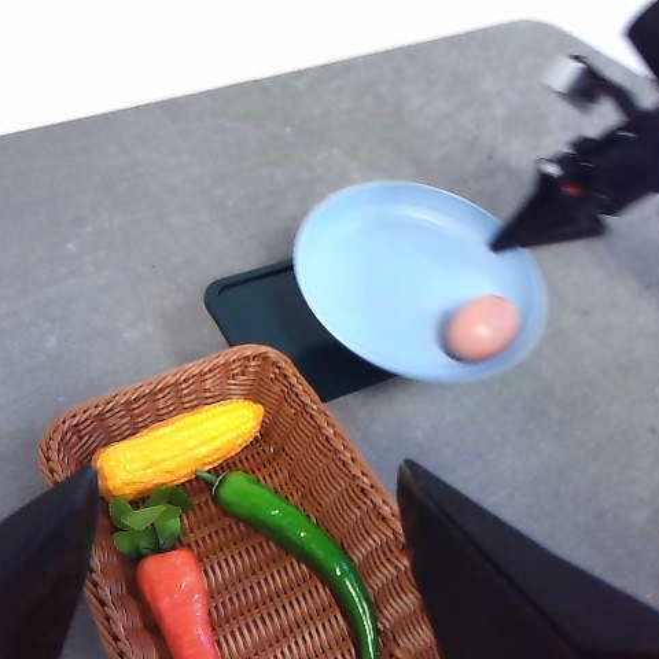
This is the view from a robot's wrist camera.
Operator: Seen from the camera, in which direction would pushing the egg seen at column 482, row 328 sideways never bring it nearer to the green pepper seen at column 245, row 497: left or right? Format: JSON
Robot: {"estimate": "right"}
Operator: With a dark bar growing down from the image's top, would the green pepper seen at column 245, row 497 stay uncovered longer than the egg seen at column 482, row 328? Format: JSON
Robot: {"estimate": "yes"}
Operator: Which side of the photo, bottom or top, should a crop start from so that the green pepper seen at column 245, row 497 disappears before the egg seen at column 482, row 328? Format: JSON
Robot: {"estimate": "bottom"}
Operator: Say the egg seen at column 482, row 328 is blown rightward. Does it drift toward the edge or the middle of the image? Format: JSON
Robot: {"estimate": "the edge"}
